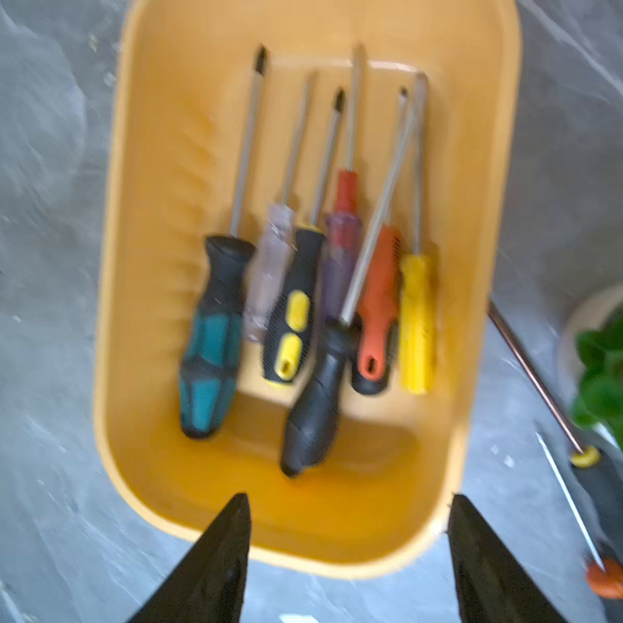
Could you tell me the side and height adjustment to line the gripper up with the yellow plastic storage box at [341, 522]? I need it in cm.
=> right by 0.2 centimeters, then down by 8.0 centimeters
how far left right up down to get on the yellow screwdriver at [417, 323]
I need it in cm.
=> right by 4.0 centimeters, then up by 0.4 centimeters
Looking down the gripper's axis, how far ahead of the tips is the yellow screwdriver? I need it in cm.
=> 9.4 centimeters
